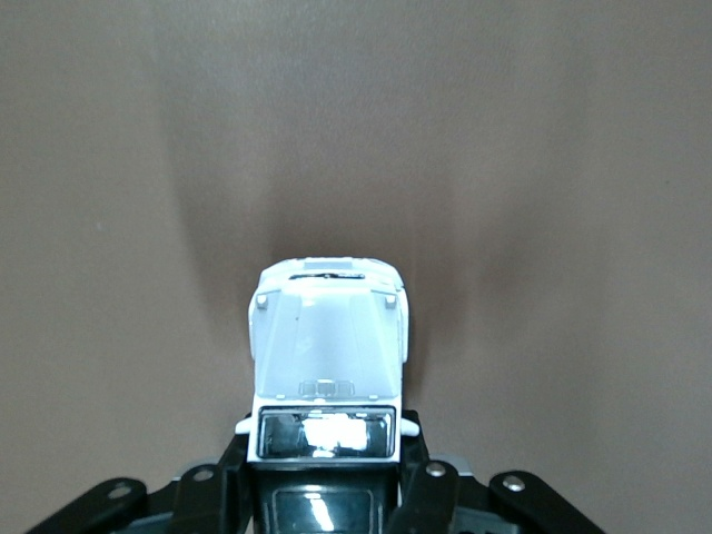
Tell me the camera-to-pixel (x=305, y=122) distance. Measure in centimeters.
14.6
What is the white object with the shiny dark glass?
It is a toy car that looks like a jeep.
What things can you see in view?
A white toy car, black gripper fingers and a plain brownish-grey surface.
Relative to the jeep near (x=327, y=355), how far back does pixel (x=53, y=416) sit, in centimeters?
4.4
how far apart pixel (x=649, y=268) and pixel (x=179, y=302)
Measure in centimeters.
17.5
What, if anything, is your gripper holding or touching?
My gripper appears to be holding a white toy car between its black fingers.
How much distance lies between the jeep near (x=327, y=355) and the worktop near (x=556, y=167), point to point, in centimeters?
10.1
